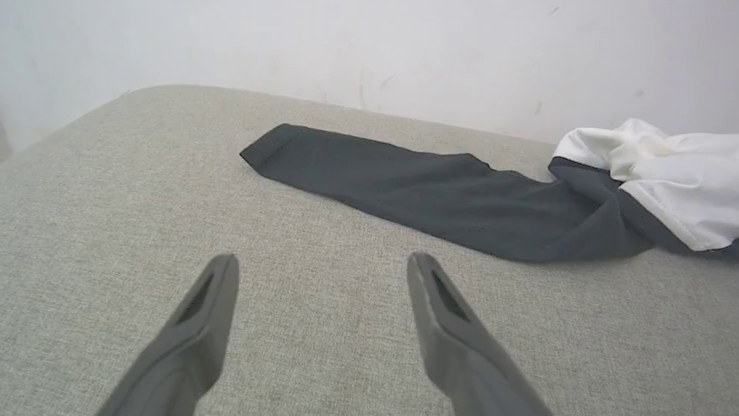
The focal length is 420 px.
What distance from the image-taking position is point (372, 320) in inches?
9.10

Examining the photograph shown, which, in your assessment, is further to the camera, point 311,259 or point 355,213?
point 355,213

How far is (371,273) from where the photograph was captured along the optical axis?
256mm

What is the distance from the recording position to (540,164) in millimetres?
411

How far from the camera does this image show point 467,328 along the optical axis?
0.264 ft

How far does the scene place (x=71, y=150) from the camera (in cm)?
34.7

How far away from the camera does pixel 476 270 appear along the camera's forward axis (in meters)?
0.269

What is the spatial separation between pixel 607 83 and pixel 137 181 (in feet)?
2.000

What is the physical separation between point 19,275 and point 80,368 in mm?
82

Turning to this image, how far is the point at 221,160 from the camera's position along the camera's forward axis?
1.128 ft

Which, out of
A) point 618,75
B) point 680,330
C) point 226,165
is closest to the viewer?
point 680,330

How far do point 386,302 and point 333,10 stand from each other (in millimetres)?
490

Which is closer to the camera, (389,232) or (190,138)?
(389,232)

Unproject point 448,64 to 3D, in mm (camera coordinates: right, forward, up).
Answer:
(112, 615, 209)

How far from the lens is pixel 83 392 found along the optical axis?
0.604 feet

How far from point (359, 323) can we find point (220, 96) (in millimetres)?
368

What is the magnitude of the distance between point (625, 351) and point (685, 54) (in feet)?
1.686

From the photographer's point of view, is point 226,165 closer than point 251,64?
Yes

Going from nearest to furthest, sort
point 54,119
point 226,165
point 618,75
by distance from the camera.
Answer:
point 226,165
point 618,75
point 54,119

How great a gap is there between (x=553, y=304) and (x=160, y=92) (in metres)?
0.476

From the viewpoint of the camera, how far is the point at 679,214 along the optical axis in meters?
0.295

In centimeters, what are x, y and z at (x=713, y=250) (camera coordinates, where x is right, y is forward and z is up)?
(25.6, 32.2, -3.1)

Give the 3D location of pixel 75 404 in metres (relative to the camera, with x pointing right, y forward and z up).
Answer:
(-0.137, 0.180, -0.092)
